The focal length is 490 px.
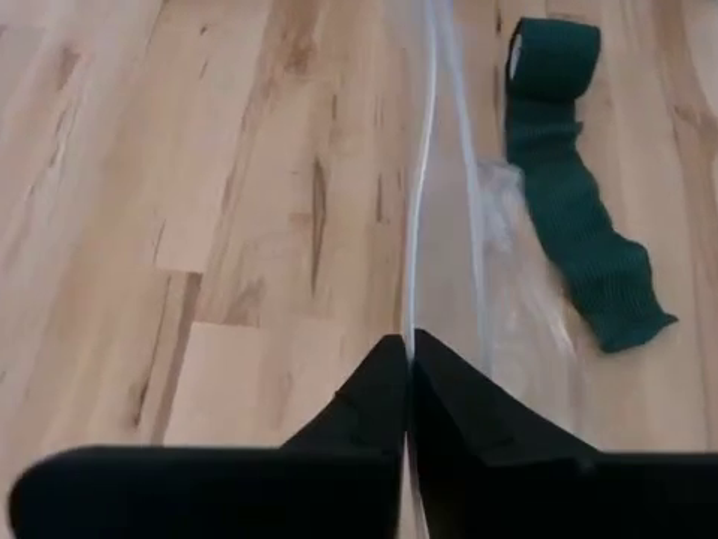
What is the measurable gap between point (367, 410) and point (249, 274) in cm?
24.4

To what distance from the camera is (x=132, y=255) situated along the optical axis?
30.7cm

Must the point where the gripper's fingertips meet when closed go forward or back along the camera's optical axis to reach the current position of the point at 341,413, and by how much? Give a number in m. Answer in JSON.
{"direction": "back", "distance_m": 0.042}

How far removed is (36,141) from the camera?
343 mm

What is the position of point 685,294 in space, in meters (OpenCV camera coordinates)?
(0.200, 0.015, 0.293)

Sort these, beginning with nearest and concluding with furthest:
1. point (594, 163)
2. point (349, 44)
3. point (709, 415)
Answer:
point (709, 415), point (594, 163), point (349, 44)

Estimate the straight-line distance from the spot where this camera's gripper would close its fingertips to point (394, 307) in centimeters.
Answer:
18.3

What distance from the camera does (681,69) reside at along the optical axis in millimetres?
364

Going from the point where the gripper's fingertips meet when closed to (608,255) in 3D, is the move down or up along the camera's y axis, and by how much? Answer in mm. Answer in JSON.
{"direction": "up", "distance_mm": 29}

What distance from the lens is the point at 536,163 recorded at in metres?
0.326

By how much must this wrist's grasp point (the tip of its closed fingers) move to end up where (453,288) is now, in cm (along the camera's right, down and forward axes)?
(4.8, -0.9, 19.1)

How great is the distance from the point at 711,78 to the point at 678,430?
0.267 meters

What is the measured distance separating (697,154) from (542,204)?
12.3 cm

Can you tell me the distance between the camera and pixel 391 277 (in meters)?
0.300

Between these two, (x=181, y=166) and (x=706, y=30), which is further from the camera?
(x=706, y=30)

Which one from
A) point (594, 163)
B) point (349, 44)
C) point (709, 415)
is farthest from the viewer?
point (349, 44)

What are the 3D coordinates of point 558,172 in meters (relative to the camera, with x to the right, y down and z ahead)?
(0.134, -0.065, 0.323)

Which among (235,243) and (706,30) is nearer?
(235,243)

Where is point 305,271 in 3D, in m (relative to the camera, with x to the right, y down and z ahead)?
(-0.033, 0.001, 0.302)

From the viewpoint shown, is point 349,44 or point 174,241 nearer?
point 174,241

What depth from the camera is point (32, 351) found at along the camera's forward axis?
283 millimetres

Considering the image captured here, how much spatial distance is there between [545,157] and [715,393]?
17.4 centimetres

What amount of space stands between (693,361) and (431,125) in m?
0.222

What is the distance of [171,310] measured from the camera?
0.293 m

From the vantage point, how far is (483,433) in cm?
6.3

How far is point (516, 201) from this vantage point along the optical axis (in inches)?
12.50

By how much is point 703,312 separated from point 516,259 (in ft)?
0.376
